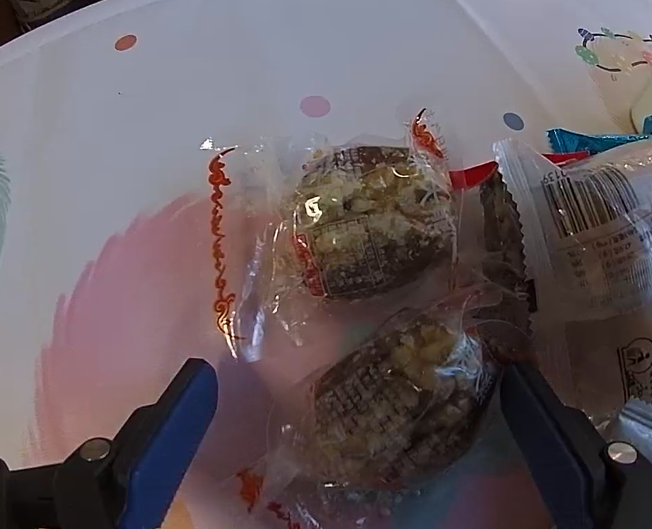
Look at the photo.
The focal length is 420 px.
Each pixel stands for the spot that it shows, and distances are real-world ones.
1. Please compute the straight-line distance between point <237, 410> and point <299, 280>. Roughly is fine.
47 mm
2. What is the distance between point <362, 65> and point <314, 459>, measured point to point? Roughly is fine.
Around 163 mm, point to point.
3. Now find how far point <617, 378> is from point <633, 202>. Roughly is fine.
They're about 51 mm apart.
